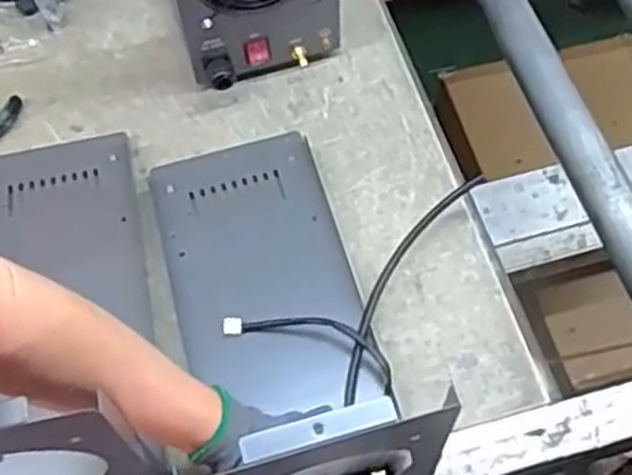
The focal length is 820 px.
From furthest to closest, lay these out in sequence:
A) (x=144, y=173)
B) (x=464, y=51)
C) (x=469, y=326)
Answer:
1. (x=464, y=51)
2. (x=144, y=173)
3. (x=469, y=326)

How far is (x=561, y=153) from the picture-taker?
0.83 m

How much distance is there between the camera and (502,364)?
2.280 ft

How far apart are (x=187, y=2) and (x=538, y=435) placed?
0.47 m

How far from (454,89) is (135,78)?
66.1cm

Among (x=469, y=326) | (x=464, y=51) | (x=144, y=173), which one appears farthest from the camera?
(x=464, y=51)

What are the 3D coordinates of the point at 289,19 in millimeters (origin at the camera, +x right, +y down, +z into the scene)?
(-25, -209, 778)

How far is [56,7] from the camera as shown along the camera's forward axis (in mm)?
867

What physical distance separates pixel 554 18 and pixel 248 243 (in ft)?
4.79

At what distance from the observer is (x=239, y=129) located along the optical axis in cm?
81.6

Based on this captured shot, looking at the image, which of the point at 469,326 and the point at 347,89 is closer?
the point at 469,326

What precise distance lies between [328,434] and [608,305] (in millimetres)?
867

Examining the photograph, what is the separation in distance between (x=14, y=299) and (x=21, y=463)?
27.6 centimetres

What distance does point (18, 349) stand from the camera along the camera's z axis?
450mm

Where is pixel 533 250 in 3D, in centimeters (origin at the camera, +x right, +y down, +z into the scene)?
(26.6, 1.5, 101.3)

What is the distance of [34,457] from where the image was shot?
0.67m

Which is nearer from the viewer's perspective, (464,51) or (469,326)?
(469,326)

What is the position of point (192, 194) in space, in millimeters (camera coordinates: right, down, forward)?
(-116, -41, 768)

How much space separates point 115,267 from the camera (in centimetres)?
75.0

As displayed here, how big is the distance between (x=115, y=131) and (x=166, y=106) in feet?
0.19

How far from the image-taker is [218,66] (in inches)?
30.97

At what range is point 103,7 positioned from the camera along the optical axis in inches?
35.78
